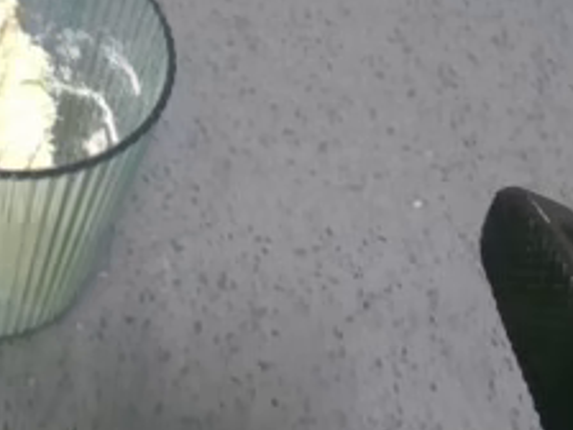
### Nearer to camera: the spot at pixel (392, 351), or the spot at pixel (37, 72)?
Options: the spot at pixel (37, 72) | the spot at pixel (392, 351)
the spot at pixel (37, 72)

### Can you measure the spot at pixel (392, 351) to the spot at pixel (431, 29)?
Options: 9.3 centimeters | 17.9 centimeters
17.9 centimeters

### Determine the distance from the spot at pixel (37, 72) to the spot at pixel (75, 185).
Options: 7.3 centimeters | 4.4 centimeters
7.3 centimeters

